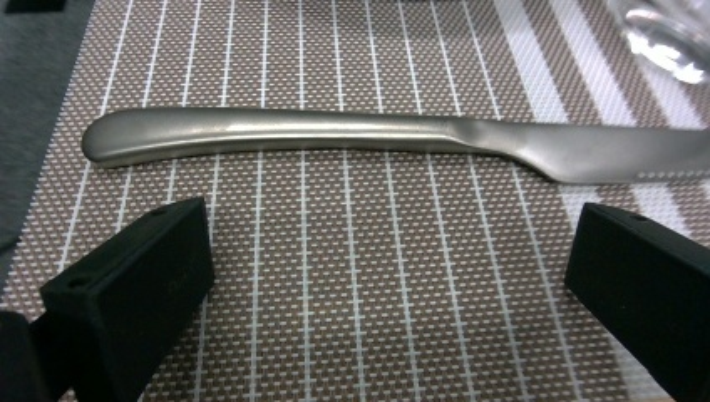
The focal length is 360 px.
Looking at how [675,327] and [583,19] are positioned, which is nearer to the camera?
[675,327]

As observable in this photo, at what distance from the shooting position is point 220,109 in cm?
11.0

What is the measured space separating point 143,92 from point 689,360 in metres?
0.152

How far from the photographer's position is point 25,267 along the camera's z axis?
95 mm

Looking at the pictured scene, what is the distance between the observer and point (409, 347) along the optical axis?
90mm

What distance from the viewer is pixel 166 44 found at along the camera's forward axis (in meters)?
0.127

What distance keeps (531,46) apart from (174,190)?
5.15 inches

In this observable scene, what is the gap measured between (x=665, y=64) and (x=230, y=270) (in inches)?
6.42

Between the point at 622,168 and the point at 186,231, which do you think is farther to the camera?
the point at 622,168

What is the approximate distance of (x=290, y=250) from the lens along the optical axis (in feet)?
0.324

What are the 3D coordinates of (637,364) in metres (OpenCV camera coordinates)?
(0.070, 0.040, 0.089)

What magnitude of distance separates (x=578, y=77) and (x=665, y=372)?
98 millimetres

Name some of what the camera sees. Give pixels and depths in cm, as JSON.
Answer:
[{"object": "knife", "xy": [335, 133], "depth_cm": 10.8}]

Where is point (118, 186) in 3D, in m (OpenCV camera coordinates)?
(-0.069, -0.004, 0.105)

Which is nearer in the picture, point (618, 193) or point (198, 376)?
point (198, 376)

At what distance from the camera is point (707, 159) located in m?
0.110

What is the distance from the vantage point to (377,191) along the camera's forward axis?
106 mm

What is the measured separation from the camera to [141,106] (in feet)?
0.382
